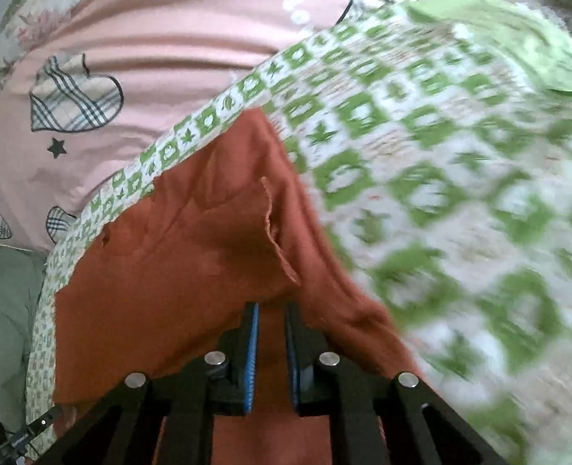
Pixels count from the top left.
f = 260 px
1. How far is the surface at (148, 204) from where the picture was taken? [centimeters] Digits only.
29.6
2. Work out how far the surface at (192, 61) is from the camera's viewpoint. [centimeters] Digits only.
31.6
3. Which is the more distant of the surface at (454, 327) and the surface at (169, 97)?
surface at (169, 97)
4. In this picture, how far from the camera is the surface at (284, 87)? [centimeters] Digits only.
28.3
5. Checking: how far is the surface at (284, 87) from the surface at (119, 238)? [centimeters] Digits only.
29.0
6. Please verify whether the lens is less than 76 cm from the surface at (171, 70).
Yes
